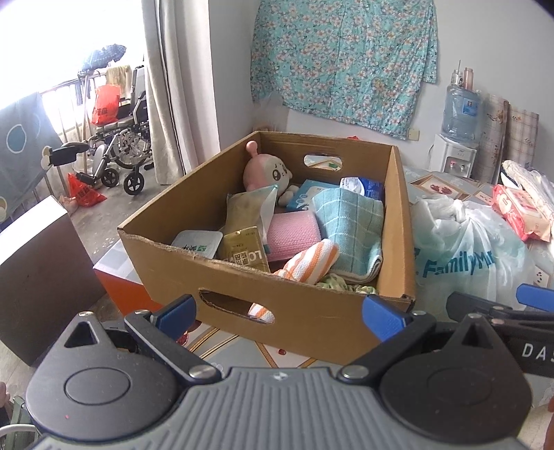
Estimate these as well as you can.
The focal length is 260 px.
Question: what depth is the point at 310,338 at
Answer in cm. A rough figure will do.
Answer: about 23 centimeters

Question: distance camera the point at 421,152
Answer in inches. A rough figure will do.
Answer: about 66 inches

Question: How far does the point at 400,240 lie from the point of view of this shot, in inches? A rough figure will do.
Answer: about 9 inches

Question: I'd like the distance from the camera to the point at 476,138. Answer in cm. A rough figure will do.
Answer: about 133 centimeters

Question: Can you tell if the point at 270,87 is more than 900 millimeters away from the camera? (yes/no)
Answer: yes

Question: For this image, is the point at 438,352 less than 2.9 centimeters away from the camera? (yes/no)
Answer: no

